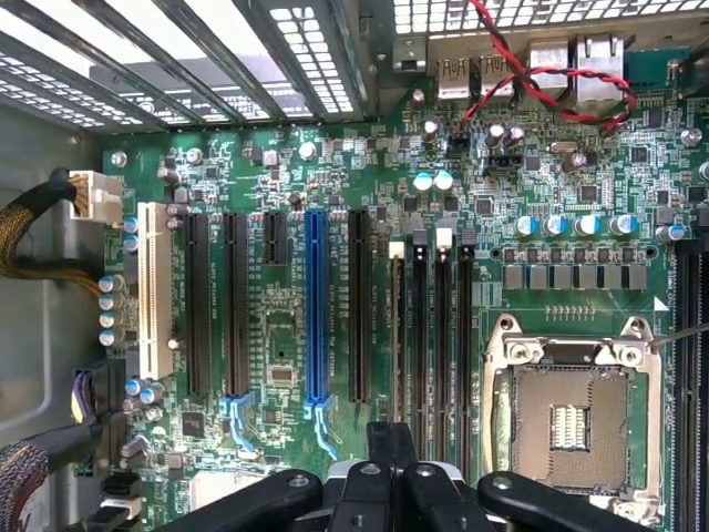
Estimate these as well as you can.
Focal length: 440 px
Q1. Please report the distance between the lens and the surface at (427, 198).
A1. 20.5 cm from the camera.

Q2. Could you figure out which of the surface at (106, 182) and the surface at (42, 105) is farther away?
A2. The surface at (106, 182), by depth.

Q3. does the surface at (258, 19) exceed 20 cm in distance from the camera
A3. No.

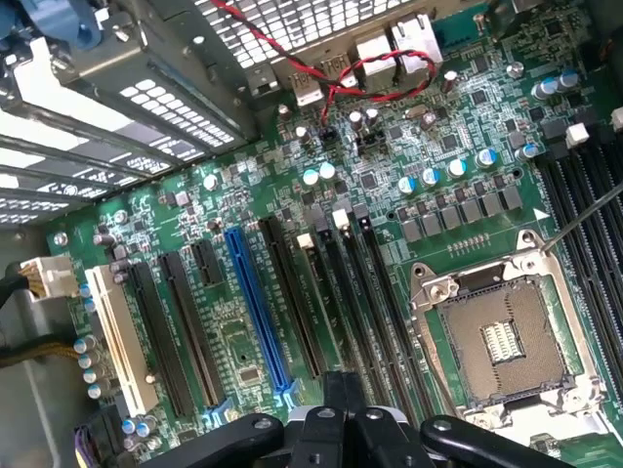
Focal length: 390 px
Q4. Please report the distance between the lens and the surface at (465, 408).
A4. 19.8 cm from the camera.

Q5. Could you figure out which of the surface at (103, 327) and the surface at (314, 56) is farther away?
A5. The surface at (103, 327), by depth.

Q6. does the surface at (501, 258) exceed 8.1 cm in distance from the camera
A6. Yes.

